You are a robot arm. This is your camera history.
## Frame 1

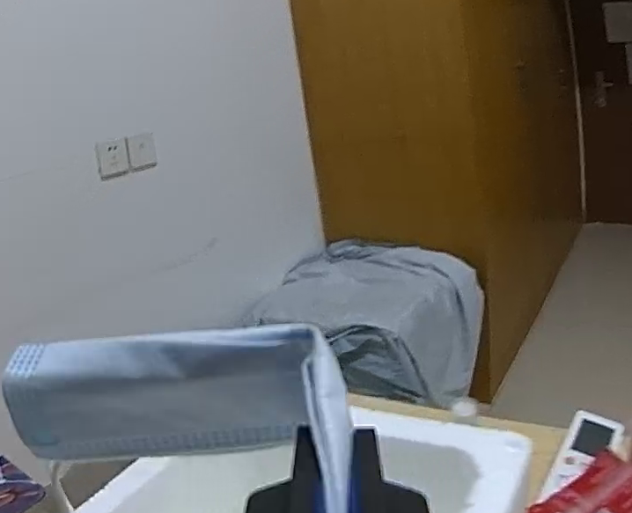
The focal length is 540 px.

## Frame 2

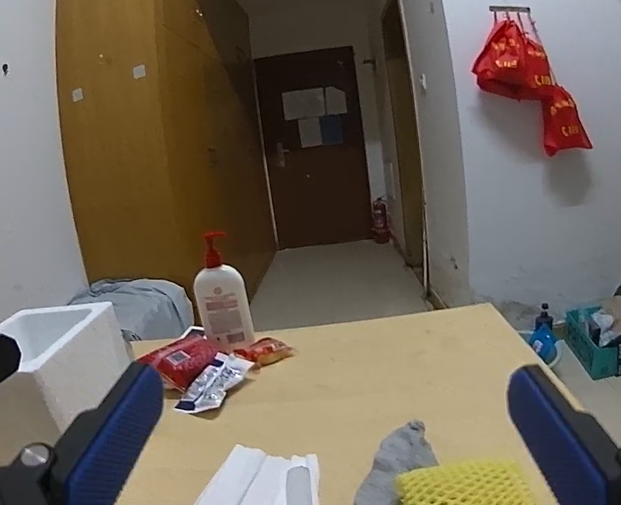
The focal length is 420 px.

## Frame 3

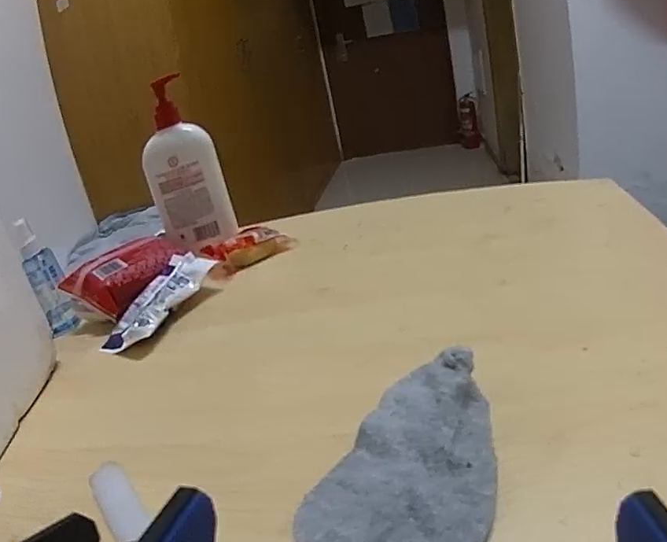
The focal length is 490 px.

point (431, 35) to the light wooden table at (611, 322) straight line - 4.0 m.
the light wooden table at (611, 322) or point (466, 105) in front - The light wooden table at (611, 322).
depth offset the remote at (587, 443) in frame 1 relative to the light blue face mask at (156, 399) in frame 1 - 0.3 m.
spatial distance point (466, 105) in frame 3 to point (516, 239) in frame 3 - 3.7 m.
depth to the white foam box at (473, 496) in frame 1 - 0.2 m.
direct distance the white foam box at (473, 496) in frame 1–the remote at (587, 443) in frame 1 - 0.3 m.
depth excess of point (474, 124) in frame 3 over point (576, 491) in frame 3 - 3.6 m.
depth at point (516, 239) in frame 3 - 0.4 m.
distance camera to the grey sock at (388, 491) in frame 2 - 0.3 m.
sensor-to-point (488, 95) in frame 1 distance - 1.6 m.
